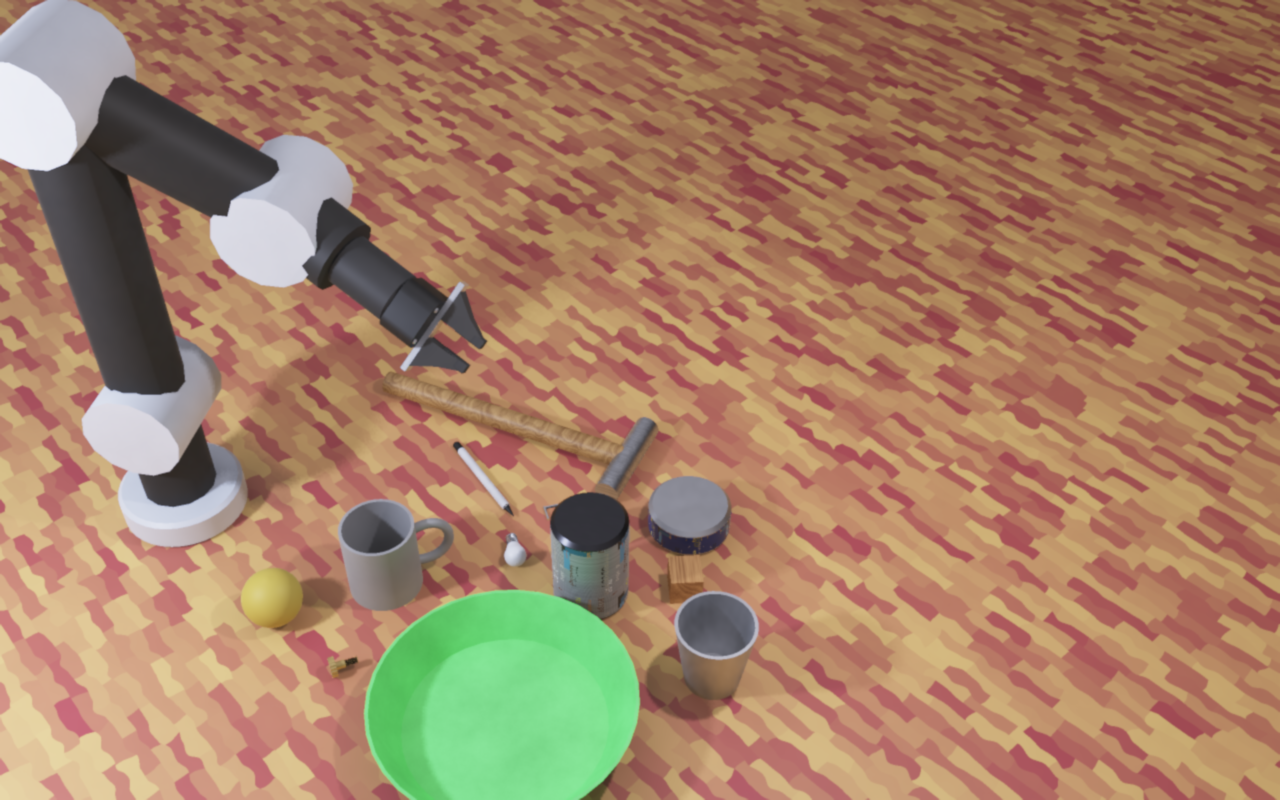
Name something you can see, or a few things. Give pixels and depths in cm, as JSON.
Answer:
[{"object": "hammer", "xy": [537, 429], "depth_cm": 140.6}, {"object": "block", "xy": [684, 577], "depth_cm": 124.6}]

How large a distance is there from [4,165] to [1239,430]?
165.3cm

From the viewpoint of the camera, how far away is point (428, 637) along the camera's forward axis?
3.916ft

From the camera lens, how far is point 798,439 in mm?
1433

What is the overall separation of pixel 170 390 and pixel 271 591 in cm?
21.2

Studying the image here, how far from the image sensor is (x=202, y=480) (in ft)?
4.265

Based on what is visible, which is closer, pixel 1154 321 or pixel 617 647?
pixel 617 647

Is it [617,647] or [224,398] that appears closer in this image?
[617,647]

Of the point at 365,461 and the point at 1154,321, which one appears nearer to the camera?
the point at 365,461

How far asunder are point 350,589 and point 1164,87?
59.16 inches

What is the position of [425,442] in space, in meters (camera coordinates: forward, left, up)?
(1.421, 0.237, -0.047)

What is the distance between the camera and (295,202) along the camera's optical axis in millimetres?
1100

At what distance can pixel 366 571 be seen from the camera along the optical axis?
3.973ft

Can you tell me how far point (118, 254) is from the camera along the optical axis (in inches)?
43.11

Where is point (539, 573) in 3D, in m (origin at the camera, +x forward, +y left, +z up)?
(1.288, 0.101, -0.174)

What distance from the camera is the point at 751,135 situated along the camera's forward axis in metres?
1.897

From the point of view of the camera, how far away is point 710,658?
112.1cm

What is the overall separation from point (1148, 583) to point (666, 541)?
485mm
